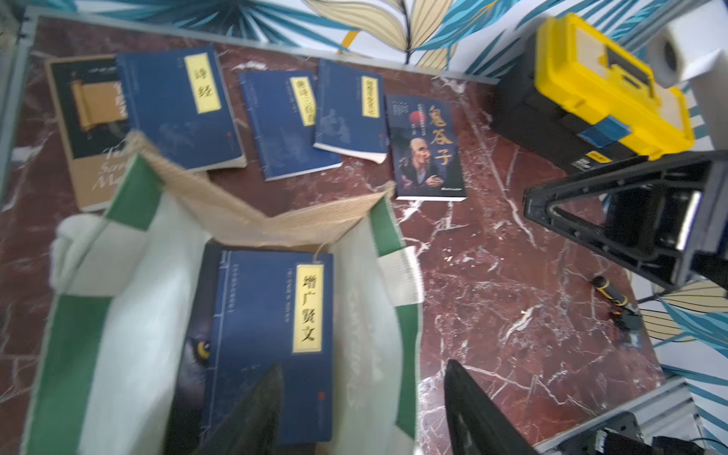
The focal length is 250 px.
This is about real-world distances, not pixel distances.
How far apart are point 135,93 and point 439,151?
503 millimetres

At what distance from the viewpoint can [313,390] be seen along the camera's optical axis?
0.278 metres

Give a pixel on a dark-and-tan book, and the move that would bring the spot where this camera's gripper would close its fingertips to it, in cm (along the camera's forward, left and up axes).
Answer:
(89, 126), offset (24.6, 36.8, 17.7)

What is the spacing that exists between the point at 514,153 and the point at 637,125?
0.204 m

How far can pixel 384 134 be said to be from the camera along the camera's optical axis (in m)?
0.476

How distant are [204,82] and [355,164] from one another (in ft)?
0.858

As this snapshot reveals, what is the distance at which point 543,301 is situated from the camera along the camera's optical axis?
51.8cm

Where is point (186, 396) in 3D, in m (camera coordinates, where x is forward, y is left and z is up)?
(0.260, 0.181, -0.163)

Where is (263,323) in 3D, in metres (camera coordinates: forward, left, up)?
(0.286, 0.112, -0.102)

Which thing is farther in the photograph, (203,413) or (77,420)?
(203,413)

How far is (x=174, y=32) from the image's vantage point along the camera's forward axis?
42.9 cm

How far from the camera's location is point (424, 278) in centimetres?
45.1

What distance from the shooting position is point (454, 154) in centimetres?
52.5

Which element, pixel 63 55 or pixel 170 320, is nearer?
pixel 170 320

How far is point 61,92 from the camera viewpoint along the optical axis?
34.2 centimetres

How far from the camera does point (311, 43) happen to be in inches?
20.28

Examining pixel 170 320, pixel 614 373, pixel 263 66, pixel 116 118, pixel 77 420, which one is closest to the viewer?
pixel 77 420

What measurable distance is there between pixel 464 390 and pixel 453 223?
0.451 m
